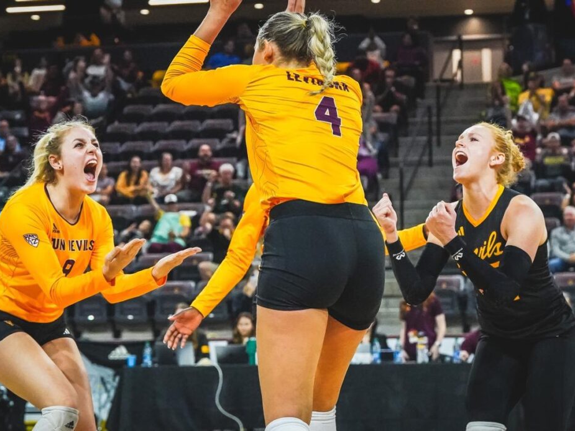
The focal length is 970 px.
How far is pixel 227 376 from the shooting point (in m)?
8.19

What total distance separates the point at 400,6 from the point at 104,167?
1117 centimetres

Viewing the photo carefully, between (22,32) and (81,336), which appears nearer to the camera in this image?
(81,336)

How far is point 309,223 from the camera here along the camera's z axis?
345cm

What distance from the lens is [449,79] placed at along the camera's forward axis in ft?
70.5

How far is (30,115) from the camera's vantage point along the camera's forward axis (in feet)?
59.6

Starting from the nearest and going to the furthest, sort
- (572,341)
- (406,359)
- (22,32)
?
(572,341) → (406,359) → (22,32)

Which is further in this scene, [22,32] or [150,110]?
[22,32]

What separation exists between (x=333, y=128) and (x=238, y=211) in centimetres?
943

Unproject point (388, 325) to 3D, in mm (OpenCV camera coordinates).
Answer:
(1284, 1400, 12374)

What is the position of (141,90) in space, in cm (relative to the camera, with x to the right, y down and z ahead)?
(-278, -238, 1841)

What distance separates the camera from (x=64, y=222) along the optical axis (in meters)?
4.73

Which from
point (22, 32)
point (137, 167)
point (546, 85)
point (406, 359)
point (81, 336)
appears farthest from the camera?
point (22, 32)

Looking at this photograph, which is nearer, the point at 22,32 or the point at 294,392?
the point at 294,392

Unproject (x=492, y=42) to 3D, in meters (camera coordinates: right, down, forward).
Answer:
(4.86, -4.10, 23.01)

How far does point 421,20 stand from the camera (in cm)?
2339

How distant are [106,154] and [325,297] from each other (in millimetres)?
13724

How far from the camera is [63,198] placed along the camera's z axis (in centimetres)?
478

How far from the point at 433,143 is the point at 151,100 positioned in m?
5.41

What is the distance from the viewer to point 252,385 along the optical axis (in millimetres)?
8139

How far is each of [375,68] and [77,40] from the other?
7.52 m

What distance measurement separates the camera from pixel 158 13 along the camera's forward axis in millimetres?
24188

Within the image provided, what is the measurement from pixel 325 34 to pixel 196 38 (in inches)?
21.0
